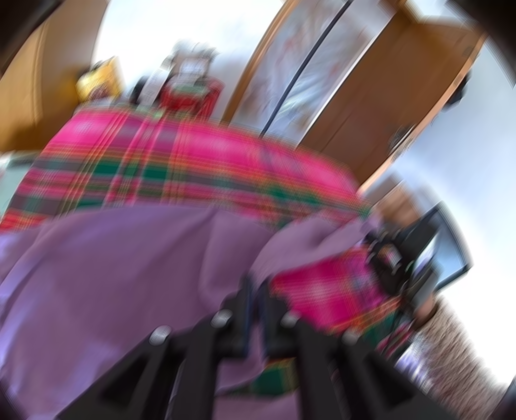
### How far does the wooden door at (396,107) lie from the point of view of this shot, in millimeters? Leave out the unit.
685

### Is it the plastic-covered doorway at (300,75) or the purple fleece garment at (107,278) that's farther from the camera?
plastic-covered doorway

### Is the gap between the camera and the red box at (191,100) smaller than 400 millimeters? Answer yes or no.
No.

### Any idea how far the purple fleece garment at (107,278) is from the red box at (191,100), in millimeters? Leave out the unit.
905

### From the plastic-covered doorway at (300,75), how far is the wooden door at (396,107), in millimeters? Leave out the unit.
840

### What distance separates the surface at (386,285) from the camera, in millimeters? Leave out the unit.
234

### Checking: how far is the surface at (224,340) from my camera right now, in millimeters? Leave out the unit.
70

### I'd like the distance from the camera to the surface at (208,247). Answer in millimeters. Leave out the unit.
194

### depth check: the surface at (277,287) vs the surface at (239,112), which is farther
surface at (239,112)

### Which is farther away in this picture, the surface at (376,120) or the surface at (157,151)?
surface at (376,120)

